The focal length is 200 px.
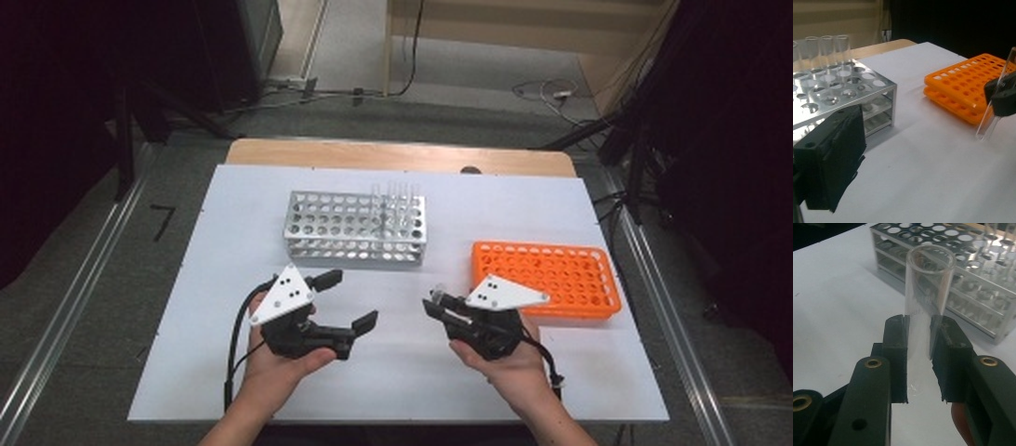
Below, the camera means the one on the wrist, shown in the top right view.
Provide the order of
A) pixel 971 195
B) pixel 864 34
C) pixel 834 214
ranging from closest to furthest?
pixel 834 214, pixel 971 195, pixel 864 34

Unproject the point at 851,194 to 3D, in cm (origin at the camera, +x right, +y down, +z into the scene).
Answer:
(-5.6, 9.0, 22.6)

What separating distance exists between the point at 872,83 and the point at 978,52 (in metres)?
1.091

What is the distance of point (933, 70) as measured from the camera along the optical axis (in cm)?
49.5

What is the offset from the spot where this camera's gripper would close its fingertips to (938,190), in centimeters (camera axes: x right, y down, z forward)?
(1.8, 9.2, 12.5)

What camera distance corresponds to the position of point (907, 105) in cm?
36.8

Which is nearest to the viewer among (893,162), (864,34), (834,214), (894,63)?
(834,214)

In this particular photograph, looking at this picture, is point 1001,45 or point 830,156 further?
point 1001,45

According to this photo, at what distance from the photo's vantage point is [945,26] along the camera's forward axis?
1313 mm

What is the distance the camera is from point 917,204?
0.722 ft

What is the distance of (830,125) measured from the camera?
0.075 m

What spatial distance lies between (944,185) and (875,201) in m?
0.083

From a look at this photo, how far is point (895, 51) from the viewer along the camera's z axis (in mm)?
568

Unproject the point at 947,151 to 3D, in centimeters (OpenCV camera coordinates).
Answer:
(6.3, 5.7, 28.6)

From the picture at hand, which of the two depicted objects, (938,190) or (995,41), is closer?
(938,190)

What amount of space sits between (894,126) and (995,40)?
101.7 centimetres

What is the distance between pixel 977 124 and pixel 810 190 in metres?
0.291

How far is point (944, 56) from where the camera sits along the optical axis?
1.896ft

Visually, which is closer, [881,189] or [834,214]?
[834,214]

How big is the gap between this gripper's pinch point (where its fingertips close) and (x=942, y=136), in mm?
207

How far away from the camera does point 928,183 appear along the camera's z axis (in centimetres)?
24.2

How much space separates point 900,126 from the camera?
12.61 inches

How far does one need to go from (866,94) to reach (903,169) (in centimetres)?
10.4

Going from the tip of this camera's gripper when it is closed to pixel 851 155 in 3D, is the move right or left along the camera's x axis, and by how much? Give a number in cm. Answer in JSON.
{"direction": "left", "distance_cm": 4.3}

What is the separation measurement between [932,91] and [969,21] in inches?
39.42

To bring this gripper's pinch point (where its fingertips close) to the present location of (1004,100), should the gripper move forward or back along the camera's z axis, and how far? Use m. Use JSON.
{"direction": "forward", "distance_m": 0.052}

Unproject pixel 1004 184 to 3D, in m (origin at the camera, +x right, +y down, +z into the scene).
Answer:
(0.129, 0.094, 0.246)
